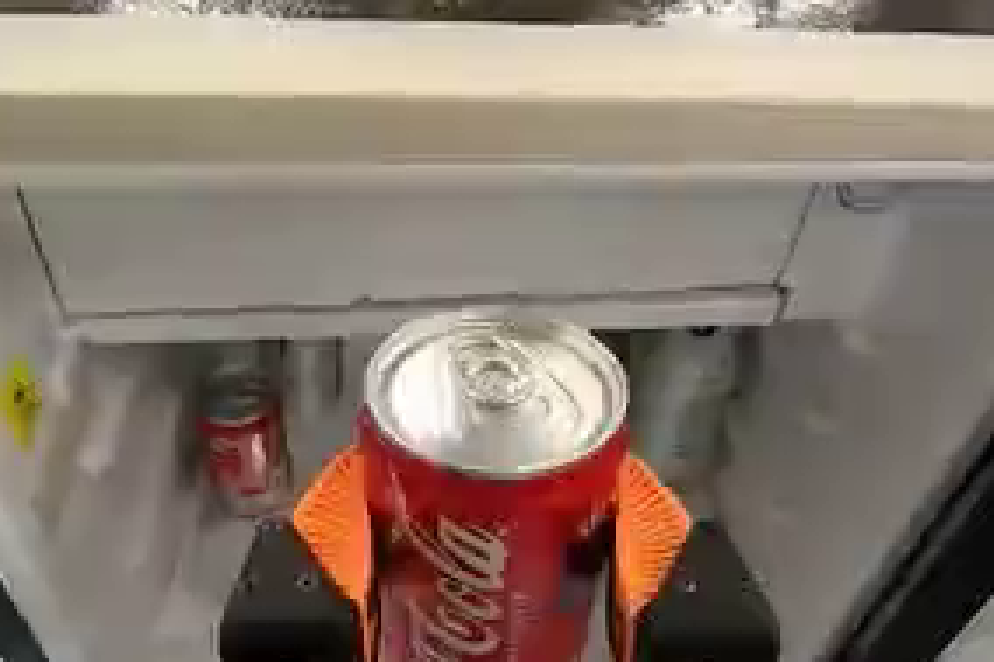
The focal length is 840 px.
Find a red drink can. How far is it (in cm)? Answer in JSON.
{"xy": [491, 621], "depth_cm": 13.7}
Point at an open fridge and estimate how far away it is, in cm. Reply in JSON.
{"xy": [393, 85], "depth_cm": 22.8}
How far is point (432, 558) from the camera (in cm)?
13.1
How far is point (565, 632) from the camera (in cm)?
14.6
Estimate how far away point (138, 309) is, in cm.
36.8
